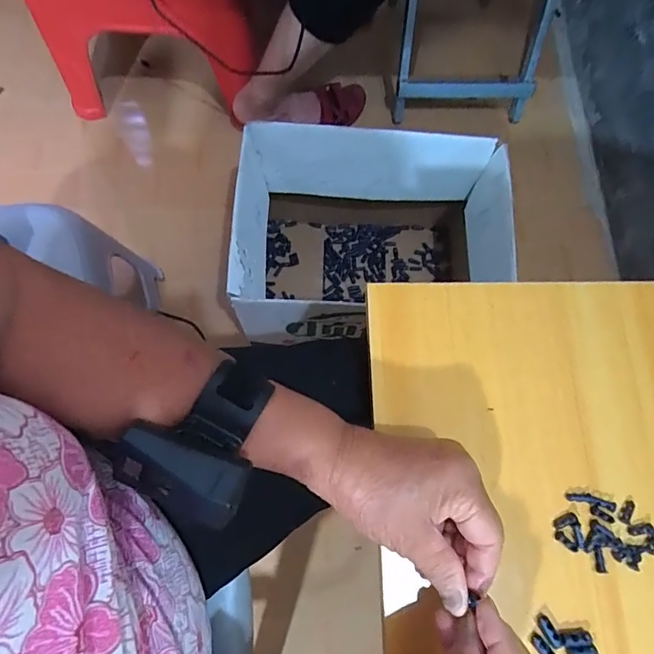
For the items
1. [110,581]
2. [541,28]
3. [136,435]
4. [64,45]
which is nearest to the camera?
[110,581]

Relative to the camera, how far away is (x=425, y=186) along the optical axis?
2.549ft

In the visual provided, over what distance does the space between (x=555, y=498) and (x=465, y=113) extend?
38.26 inches

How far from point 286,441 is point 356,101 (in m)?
0.947

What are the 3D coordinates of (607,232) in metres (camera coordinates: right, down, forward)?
(0.593, -0.200, 0.980)

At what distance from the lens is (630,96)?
0.931m

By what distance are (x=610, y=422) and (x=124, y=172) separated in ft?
3.314

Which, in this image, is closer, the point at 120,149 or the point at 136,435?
the point at 136,435

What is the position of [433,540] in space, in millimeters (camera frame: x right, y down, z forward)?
(63, 126, 274)

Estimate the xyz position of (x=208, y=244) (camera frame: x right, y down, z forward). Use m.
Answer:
(-0.251, -0.175, 0.985)

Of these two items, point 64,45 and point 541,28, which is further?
point 541,28

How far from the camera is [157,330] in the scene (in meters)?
0.265

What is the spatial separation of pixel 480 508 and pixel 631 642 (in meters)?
0.161

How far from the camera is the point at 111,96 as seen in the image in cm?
103.1

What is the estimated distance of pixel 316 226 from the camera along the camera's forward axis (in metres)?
0.962

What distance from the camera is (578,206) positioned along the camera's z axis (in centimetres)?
101.2

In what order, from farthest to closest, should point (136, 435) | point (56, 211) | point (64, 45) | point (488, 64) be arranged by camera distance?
point (488, 64) → point (64, 45) → point (56, 211) → point (136, 435)

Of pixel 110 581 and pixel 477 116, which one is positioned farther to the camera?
pixel 477 116

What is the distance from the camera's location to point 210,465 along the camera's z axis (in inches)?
9.52

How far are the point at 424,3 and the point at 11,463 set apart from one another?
1.301 metres

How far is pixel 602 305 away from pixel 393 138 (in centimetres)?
44.0

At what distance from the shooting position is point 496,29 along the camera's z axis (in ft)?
3.989

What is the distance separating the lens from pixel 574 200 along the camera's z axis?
1018 mm
